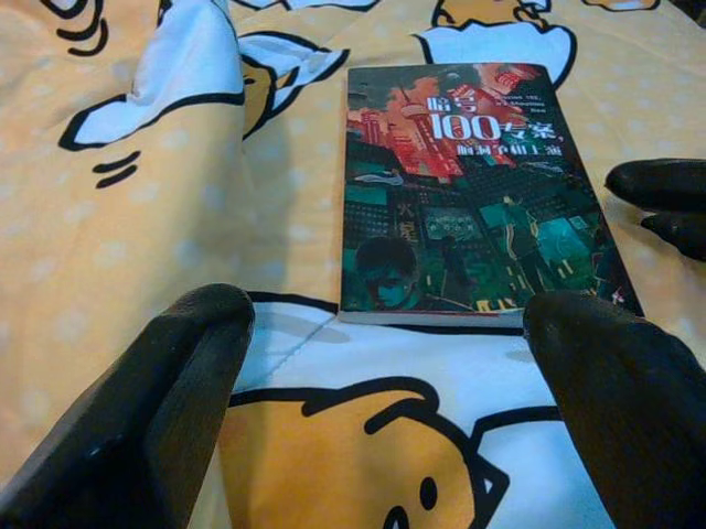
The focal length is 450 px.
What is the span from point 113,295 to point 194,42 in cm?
14.5

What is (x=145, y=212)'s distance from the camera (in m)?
0.171

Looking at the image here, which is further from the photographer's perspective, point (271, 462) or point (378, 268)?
point (378, 268)

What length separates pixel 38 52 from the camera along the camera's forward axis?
0.933 feet

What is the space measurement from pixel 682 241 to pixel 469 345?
13.4 cm

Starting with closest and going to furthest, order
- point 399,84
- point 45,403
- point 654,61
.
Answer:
point 45,403, point 399,84, point 654,61

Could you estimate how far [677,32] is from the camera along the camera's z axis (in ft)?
1.379

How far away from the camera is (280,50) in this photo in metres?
0.340

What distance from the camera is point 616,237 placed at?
0.798 feet

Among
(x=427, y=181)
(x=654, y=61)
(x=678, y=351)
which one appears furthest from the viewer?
(x=654, y=61)

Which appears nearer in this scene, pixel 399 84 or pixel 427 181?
pixel 427 181

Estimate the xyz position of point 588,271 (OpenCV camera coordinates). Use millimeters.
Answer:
(115, 4, 224)

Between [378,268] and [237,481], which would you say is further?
[378,268]

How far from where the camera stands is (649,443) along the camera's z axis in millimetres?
64

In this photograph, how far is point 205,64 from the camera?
0.217 meters

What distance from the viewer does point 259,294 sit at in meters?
0.212

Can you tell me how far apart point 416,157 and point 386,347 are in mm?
125

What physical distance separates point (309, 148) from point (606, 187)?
0.580ft

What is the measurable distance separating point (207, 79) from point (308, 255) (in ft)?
0.317

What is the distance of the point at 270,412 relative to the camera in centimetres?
18.5

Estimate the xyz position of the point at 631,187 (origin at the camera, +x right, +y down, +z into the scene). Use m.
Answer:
(0.146, -0.040, 0.238)

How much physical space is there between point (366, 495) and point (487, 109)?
244mm

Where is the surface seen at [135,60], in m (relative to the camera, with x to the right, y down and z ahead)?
(-0.137, -0.124, 0.269)
